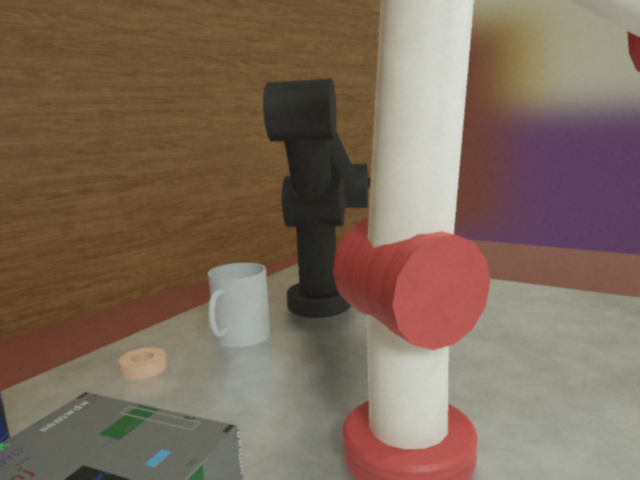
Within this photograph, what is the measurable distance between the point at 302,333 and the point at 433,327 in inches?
17.31

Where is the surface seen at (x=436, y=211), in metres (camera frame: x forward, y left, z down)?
(0.457, -0.100, -0.025)

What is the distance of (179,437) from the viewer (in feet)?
1.633

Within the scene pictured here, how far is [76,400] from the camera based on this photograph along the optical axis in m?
0.574

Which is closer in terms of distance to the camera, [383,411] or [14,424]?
[383,411]

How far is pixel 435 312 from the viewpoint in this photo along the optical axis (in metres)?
0.455

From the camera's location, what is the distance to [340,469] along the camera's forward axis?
53.3 centimetres

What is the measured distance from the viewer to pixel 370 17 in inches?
200.48

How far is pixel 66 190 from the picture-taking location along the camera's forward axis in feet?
10.933

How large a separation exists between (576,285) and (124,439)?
3714mm

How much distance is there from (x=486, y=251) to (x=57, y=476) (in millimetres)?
4506

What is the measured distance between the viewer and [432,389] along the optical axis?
1.619ft

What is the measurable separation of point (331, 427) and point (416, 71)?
397mm

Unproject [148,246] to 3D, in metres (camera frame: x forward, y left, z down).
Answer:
(3.775, 1.223, 0.046)

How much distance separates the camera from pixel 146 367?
740mm

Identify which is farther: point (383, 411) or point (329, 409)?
point (329, 409)

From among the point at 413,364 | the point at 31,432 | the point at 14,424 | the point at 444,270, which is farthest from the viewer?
the point at 14,424
